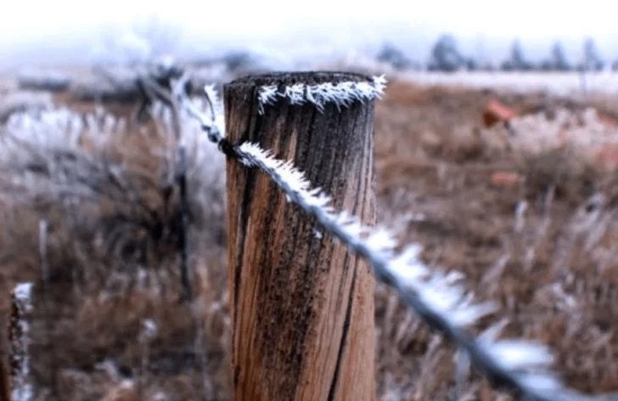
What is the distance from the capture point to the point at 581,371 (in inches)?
105

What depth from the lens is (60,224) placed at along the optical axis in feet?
12.7

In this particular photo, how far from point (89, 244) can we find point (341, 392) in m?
3.26

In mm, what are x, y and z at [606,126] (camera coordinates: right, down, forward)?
(3407, -850, 8078)

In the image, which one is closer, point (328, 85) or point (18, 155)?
point (328, 85)

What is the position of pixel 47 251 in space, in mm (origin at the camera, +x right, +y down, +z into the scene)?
(-1337, 258, 3602)

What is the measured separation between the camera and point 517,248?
398 cm

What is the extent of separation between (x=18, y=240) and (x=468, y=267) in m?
2.40

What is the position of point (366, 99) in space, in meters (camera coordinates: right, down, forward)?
(0.06, -0.10, 0.69)

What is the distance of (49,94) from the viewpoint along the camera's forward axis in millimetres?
12727

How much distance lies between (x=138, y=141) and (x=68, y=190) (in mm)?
915

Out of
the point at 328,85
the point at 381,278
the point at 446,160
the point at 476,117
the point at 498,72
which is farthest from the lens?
the point at 498,72

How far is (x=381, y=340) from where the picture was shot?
286cm

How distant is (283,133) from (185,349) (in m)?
2.36

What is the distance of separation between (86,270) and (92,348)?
0.57 metres

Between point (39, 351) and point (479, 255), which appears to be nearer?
point (39, 351)

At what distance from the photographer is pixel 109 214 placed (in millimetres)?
3934

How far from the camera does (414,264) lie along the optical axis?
0.34 metres

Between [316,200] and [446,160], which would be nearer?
[316,200]

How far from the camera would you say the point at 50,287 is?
3404 millimetres

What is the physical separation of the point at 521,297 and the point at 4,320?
2293 millimetres

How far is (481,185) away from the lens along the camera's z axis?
5.60 m

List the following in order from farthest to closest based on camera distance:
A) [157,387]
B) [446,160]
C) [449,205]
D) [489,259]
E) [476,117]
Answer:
[476,117] → [446,160] → [449,205] → [489,259] → [157,387]
